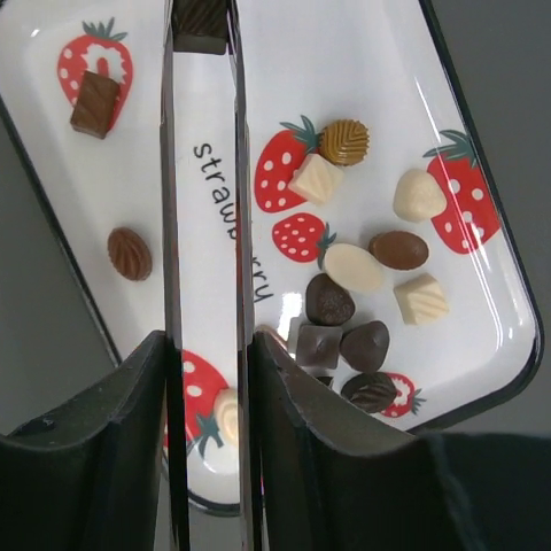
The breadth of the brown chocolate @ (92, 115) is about 2.2 centimeters.
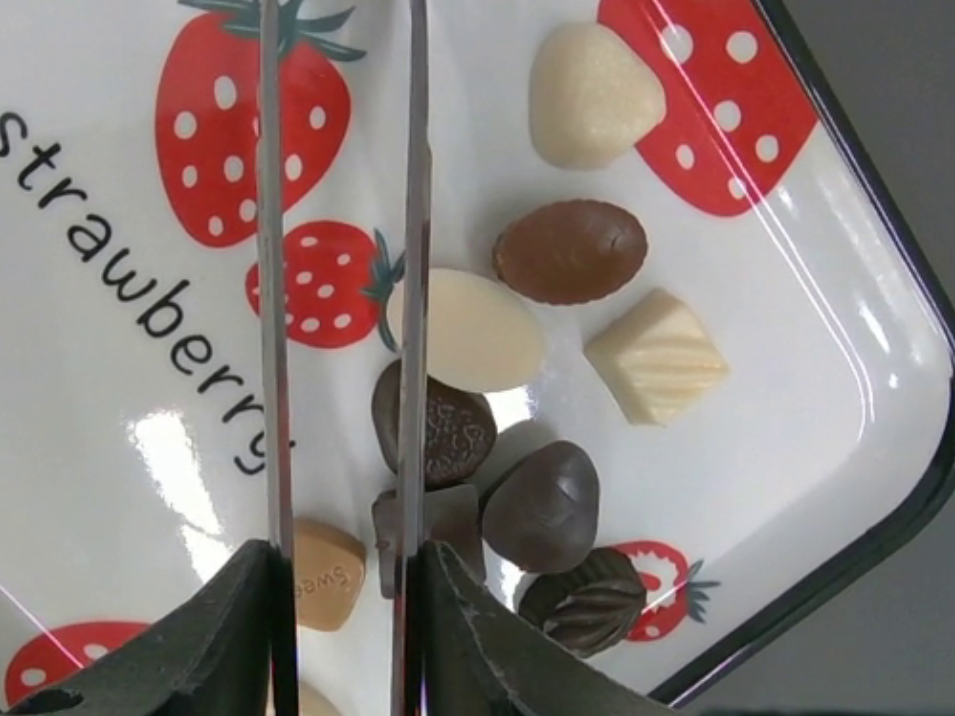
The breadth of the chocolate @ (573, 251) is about 2.4 centimeters.
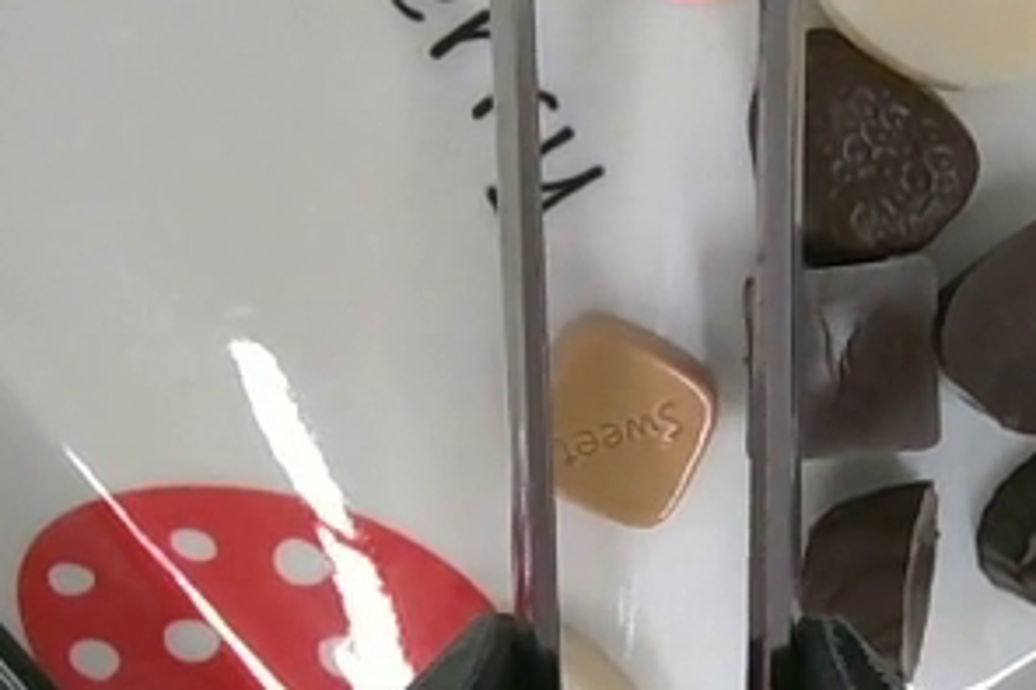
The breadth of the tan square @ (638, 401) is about 2.3 centimeters.
